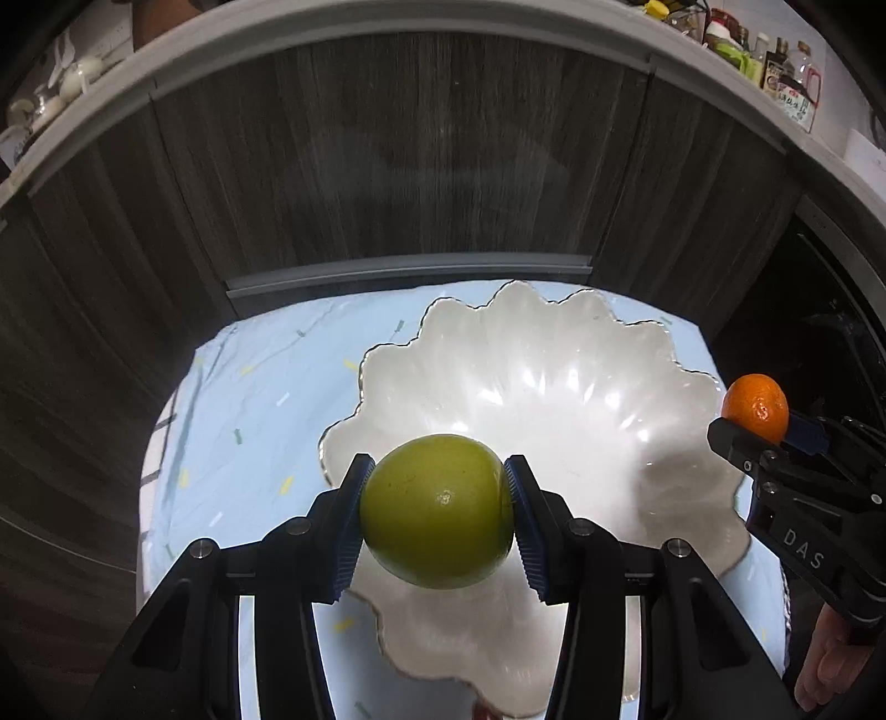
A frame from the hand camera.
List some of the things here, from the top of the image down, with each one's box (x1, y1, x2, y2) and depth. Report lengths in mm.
1. dark wood cabinet: [156, 33, 646, 279]; 316 mm
2. light blue tablecloth: [140, 281, 785, 720]; 260 mm
3. white scalloped bowl: [320, 282, 749, 717]; 256 mm

